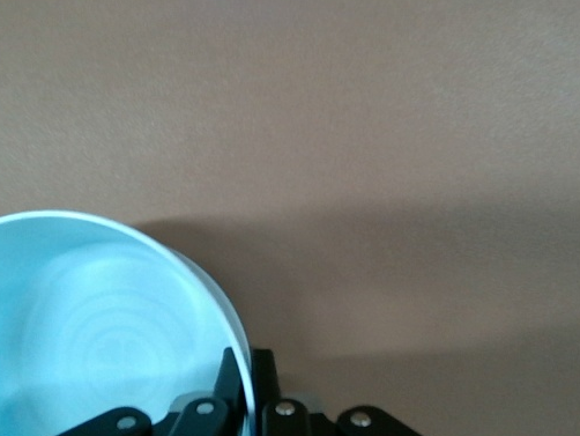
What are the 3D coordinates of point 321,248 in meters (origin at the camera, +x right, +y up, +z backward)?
(0.012, -0.011, -0.165)

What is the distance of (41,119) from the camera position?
0.164 metres

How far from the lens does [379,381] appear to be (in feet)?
0.553

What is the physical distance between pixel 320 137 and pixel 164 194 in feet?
0.201

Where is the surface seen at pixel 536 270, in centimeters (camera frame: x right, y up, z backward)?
(9.1, -1.9, -16.5)

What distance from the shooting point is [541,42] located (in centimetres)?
15.9

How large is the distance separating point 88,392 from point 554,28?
0.715 feet

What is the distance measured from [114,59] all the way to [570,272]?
0.184 metres

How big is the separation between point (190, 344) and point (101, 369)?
0.119ft

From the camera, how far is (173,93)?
16.2cm

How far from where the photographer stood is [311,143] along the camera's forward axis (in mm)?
163

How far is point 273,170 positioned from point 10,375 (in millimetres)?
123

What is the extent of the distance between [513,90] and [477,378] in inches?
4.19

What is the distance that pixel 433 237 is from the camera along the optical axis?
16.4cm

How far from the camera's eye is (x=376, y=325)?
167 millimetres

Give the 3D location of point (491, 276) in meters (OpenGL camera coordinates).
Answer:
(0.074, -0.022, -0.165)

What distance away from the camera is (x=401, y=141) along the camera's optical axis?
0.162m

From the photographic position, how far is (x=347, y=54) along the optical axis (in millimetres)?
160
